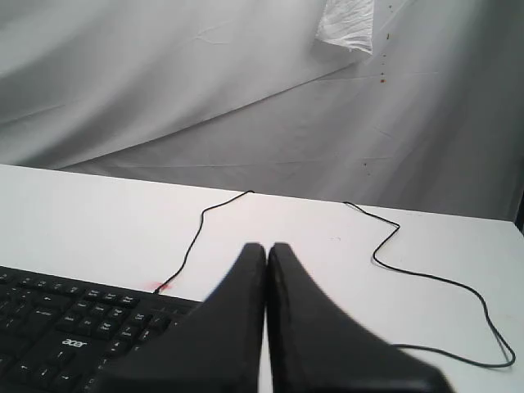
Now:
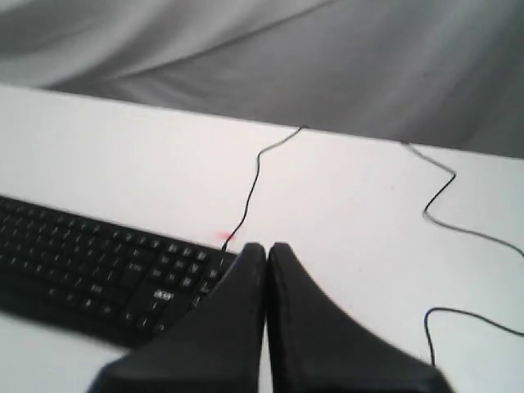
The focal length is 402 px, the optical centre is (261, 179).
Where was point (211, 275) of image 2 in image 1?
[136, 319]
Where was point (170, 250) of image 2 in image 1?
[91, 294]
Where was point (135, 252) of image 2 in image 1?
[46, 297]
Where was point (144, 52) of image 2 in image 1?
[94, 141]
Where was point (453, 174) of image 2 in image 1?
[397, 226]
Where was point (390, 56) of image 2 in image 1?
[331, 145]
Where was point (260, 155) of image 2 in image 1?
[204, 213]
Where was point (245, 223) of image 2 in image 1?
[182, 272]
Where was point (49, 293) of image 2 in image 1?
out of view
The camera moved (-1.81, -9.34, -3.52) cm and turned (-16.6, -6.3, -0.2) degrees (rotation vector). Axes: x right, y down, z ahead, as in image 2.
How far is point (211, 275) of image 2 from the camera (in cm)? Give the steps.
Same point in image 1: (136, 319)
Lens distortion: small
Corrected for the turn = (136, 319) rotated by (16.6, 6.3, 0.2) degrees = (188, 195)
Parallax in y = 195 - 275 = -80 px
Pixels from centre = 195 - 179 = 16 px
Depth = (focal length · move down - pixels from centre · move ahead) / parallax = (402 · (-9.34) - 16 · (-3.52)) / (-80) = (-3754.68 - (-56.32)) / (-80) = -3698.36 / (-80) = 46.2 cm
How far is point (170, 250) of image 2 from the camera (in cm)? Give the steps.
Same point in image 1: (91, 294)
Lens distortion: small
Corrected for the turn = (91, 294) rotated by (16.6, 6.3, 0.2) degrees = (146, 172)
Parallax in y = 172 - 250 = -78 px
Pixels from centre = 172 - 179 = -7 px
Depth = (focal length · move down - pixels from centre · move ahead) / parallax = (402 · (-9.34) - (-7) · (-3.52)) / (-78) = (-3754.68 - 24.64) / (-78) = -3779.32 / (-78) = 48.5 cm
